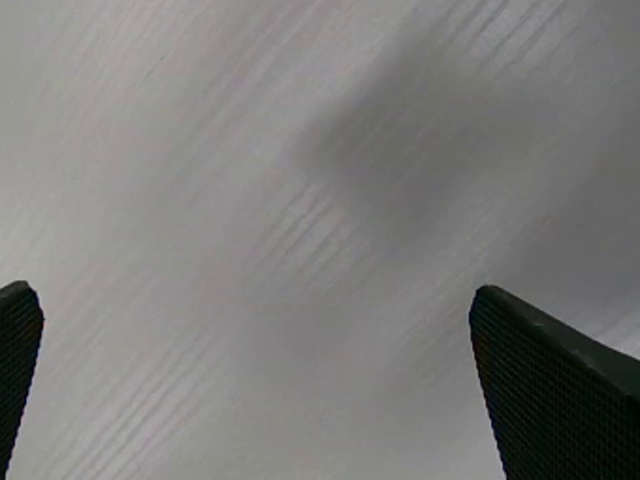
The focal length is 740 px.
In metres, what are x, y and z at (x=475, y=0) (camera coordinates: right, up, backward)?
(0.038, 0.058, -0.180)

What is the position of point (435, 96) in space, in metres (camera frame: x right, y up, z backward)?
(0.029, 0.037, -0.190)

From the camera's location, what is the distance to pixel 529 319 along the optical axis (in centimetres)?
12.5

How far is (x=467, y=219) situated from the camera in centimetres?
19.7

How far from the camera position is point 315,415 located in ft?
0.76

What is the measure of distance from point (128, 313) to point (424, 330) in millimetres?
99

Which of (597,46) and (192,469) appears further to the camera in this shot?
(192,469)

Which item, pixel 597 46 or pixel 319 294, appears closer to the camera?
pixel 597 46

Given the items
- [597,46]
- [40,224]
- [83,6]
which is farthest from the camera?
[40,224]

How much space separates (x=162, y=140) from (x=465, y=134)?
3.55 inches

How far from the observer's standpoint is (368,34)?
0.19 meters

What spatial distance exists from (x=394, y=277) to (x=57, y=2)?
13.2 centimetres

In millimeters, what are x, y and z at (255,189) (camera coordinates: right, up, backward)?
(-19, 15, -215)

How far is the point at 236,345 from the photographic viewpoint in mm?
233

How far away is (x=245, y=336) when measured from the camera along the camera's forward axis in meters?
0.23

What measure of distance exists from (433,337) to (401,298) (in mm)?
14

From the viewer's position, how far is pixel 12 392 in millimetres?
130

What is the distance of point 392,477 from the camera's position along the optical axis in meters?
0.23

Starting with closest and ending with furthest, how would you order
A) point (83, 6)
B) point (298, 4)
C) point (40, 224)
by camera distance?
point (298, 4) < point (83, 6) < point (40, 224)

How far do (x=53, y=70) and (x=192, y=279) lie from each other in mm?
80

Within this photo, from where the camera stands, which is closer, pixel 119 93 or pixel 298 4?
pixel 298 4

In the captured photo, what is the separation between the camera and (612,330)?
19.2 cm

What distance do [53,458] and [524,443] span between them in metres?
0.21
